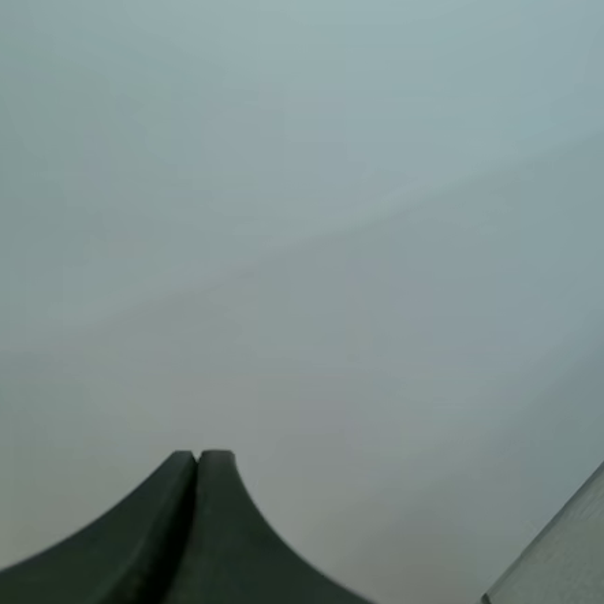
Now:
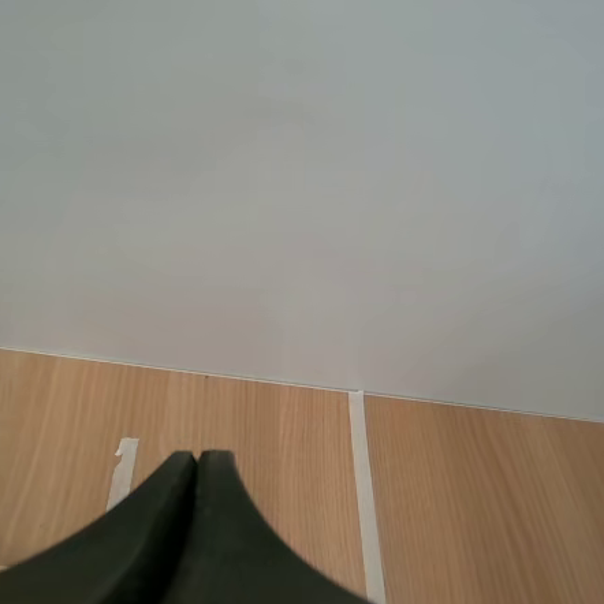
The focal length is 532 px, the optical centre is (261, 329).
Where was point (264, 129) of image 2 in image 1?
[164, 446]
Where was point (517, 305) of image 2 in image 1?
[340, 539]
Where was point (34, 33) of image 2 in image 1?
[33, 403]
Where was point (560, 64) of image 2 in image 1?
[324, 420]
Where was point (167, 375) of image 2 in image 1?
hidden
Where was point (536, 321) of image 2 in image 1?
[356, 549]
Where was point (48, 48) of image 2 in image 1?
[40, 409]
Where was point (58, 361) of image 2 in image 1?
hidden
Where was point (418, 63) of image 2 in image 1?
[248, 419]
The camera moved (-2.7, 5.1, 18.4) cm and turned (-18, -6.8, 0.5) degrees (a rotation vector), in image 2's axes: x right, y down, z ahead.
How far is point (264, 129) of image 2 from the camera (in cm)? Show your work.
Match in image 1: (164, 446)
Lens distortion: small
With the camera's turn undone = (164, 446) rotated by (18, 6.8, -0.5) degrees = (230, 277)
Disparity in y = 277 - 129 = 148 px
Pixels from centre = 277 - 329 = -52 px
Depth = (focal length · move down - pixels from centre · move ahead) / disparity = (532 · 5.1 - (-52) · 18.4) / 148 = (2713.2 - (-956.8)) / 148 = 3670 / 148 = 24.8 cm
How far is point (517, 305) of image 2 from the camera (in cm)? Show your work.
Match in image 1: (340, 539)
Lens distortion: small
With the camera's turn undone = (340, 539) rotated by (18, 6.8, -0.5) degrees = (400, 364)
Disparity in x = 400 - 517 = -117 px
Pixels from centre = 400 - 261 = 139 px
Depth = (focal length · move right - pixels from centre · move ahead) / disparity = (532 · (-2.7) - 139 · 18.4) / (-117) = (-1436.4 - 2557.6) / (-117) = -3994 / (-117) = 34.1 cm
